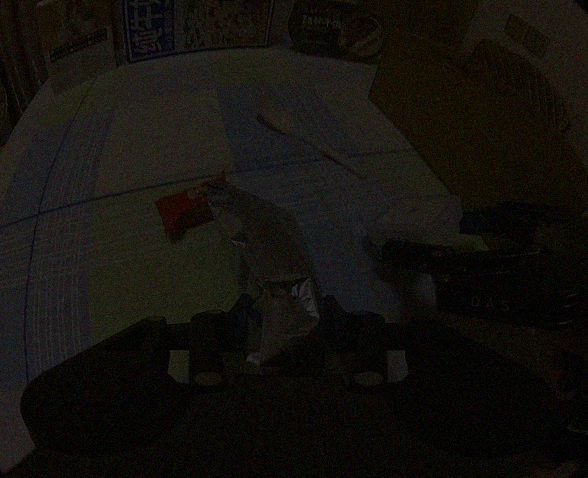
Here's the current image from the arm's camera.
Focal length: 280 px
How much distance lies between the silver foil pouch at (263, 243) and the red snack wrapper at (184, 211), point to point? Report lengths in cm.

~10.2 centimetres.

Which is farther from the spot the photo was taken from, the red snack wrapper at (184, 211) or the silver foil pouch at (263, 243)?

The red snack wrapper.

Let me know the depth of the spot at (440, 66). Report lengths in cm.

~24.1 centimetres.

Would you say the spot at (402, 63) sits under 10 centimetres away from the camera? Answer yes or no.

No.

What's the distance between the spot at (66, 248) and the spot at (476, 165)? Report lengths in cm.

~41.3 centimetres.

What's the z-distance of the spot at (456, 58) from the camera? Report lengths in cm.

~34.1 centimetres.

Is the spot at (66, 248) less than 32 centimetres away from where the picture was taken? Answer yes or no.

Yes.

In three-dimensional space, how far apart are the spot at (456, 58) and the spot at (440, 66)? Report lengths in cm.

~19.0 centimetres.

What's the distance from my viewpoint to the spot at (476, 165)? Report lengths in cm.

~24.4 centimetres.

